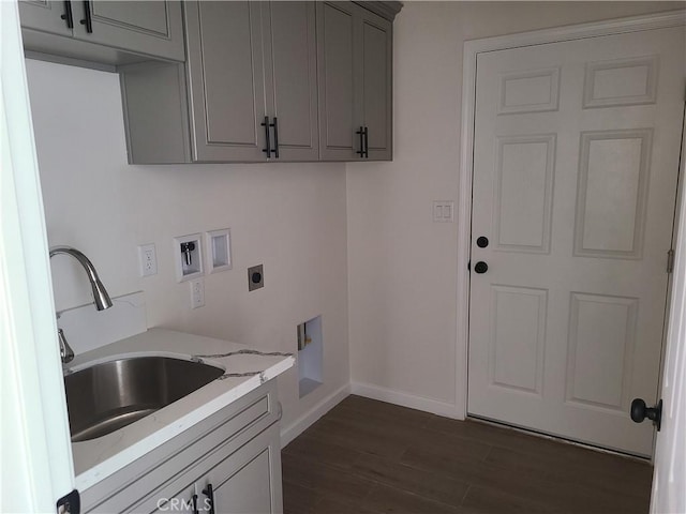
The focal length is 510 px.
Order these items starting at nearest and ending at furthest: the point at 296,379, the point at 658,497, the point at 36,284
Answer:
the point at 36,284 → the point at 658,497 → the point at 296,379

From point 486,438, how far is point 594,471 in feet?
1.81

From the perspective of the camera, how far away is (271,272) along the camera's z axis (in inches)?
102

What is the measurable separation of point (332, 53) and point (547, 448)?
7.66 feet

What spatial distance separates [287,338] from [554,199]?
1586 millimetres

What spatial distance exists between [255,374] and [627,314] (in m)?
1.97

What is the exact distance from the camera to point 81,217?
169 centimetres

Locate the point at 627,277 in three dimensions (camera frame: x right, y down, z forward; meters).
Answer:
(1.40, 0.10, 2.50)

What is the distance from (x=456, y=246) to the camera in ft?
9.53

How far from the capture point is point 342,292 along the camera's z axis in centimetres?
325

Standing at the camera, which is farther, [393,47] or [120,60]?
[393,47]

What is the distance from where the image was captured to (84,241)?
170 cm

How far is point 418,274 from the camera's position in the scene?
3.06 m

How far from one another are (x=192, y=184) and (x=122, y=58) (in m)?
0.60

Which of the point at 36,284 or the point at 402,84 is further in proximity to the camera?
the point at 402,84

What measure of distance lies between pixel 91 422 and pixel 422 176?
2090 mm

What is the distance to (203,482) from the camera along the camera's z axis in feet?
4.51

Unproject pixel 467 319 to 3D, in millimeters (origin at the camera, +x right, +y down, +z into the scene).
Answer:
(729, 366, 2953)

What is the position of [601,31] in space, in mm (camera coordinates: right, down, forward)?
(1223, -1066, 2389)

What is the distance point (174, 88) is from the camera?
1670 mm

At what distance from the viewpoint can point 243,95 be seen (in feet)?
6.13

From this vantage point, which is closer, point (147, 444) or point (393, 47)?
point (147, 444)

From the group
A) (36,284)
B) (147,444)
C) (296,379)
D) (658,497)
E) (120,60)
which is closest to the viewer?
(36,284)
